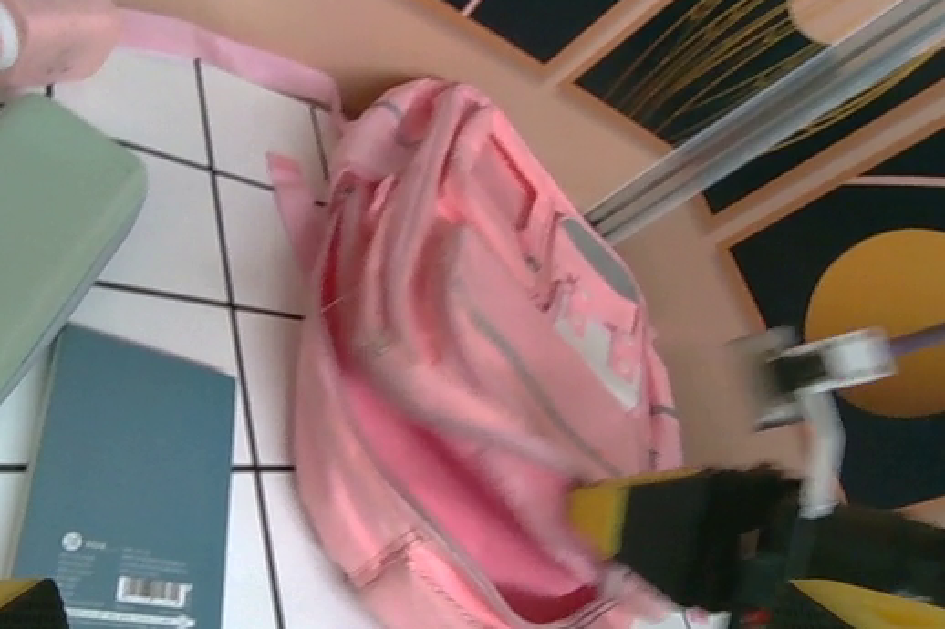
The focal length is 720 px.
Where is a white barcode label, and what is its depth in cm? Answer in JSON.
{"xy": [155, 591], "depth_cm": 31.0}
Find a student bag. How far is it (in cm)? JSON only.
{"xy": [446, 369], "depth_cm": 40.4}
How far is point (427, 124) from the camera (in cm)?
53.0
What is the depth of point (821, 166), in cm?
74.2
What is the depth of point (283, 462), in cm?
40.3
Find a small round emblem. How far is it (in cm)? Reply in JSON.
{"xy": [72, 546], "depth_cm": 29.5}
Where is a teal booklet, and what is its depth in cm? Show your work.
Position in the image: (137, 494)
Opposite edges: (25, 494), (229, 507)
Apparent size = √((229 - 25)² + (507 - 494)²) = 204 px
Real size ≈ 9.2 cm
Distance = focal length × real size / apparent size = 720 × 9.2 / 204 = 32.5 cm
